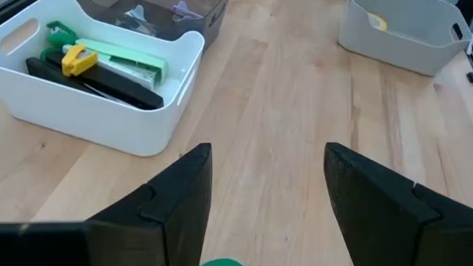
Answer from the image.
Along the gripper's forward direction, how far do the fingertips have left to the white bin at (132, 129)? I need it in cm. A rough figure will do. Number only.
17

Is the white bin at (132, 129) left or right of the robot hand?
left

